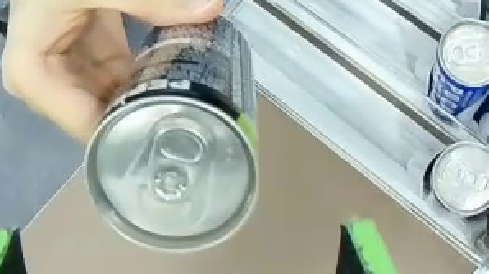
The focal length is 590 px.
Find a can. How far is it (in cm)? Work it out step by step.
Location: (171, 153)
Edges: (95, 137), (255, 133)
Size in the image = √((255 − 95)² + (137 − 133)²) = 160 px
Physical size ≈ 4.7 cm
Depth = focal length × physical size ÷ size in the image = 590 × 4.7 ÷ 160 = 17.3 cm
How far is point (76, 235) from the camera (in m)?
0.591
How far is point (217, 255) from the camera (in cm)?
54.0
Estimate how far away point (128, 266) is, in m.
0.564
